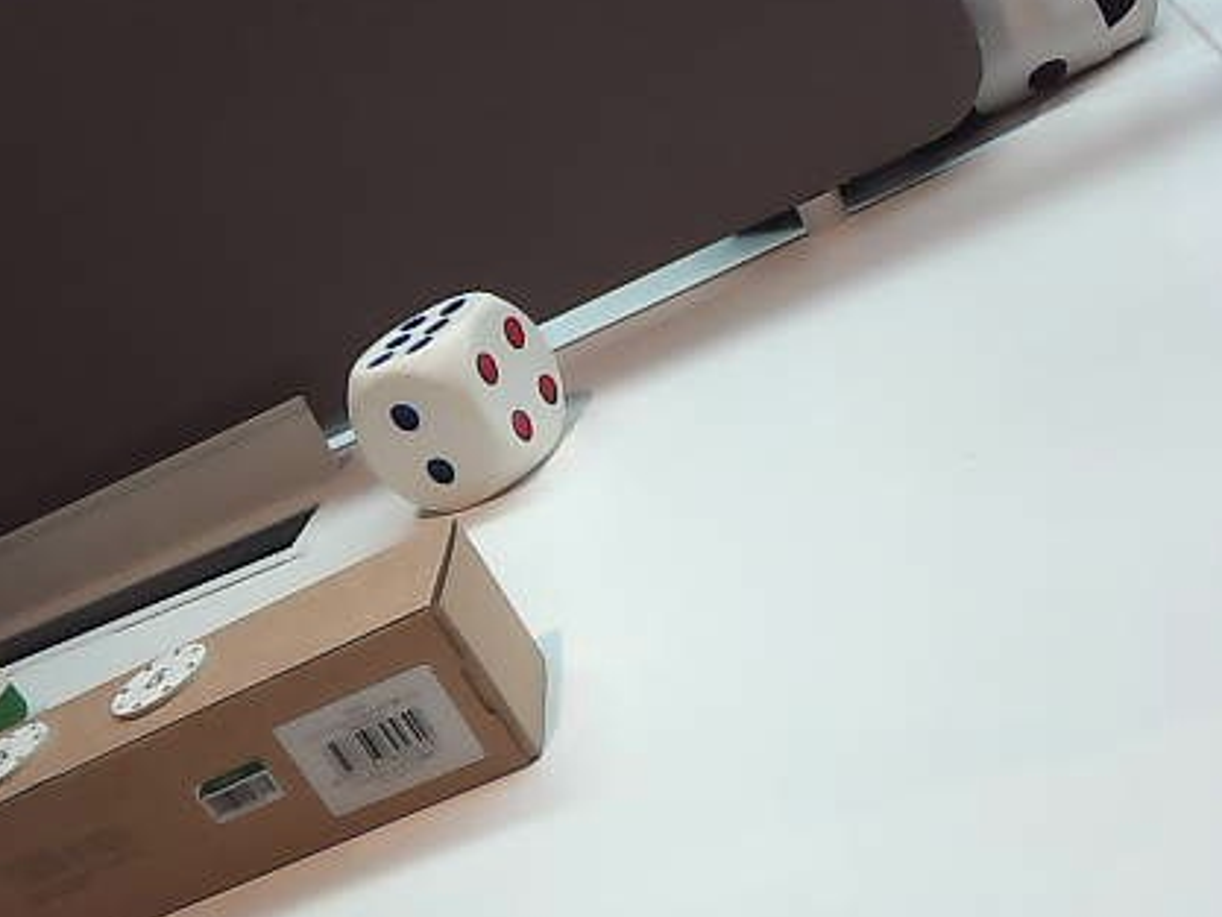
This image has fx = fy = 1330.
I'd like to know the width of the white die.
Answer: 4.3 inches
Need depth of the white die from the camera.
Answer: 24.9 inches
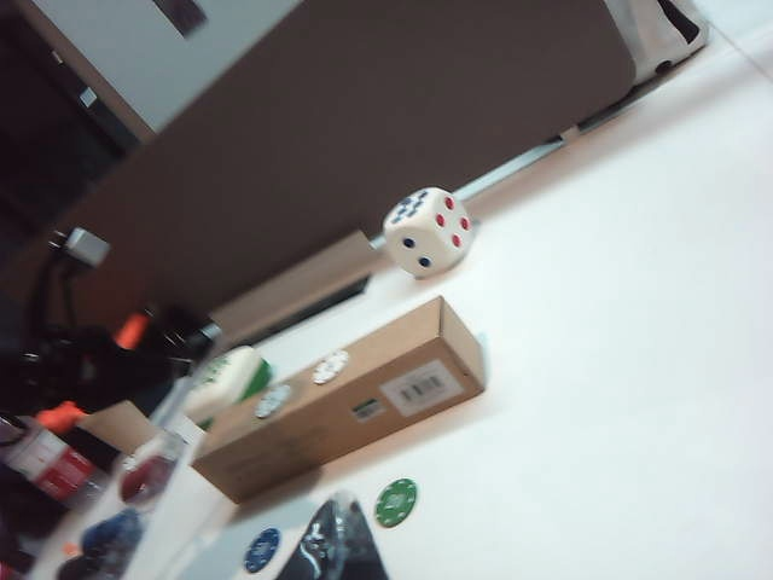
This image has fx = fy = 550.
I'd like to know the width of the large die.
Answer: 4.4 inches
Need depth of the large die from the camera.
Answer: 25.3 inches
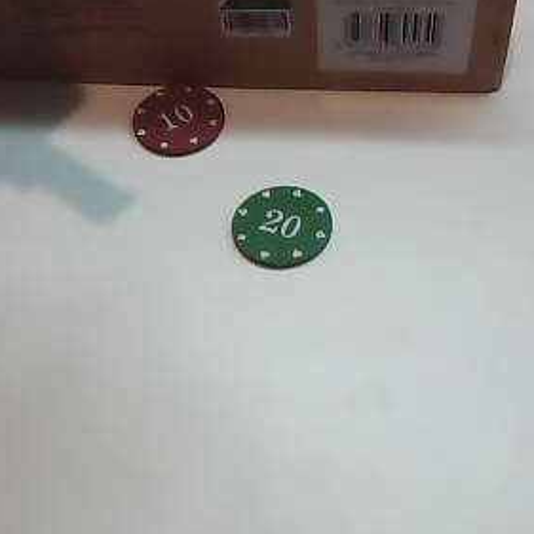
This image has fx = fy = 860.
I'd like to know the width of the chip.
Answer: 1.5 inches
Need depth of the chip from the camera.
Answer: 14.2 inches
